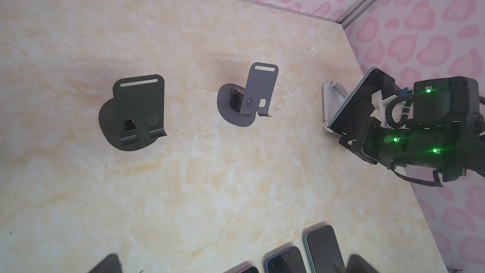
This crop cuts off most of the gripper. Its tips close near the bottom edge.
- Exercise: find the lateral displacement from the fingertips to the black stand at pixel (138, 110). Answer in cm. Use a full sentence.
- The side-to-side move that centers the gripper on the black stand is 10.7 centimetres left.
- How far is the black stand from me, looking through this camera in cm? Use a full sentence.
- The black stand appears at a camera distance of 27.7 centimetres.
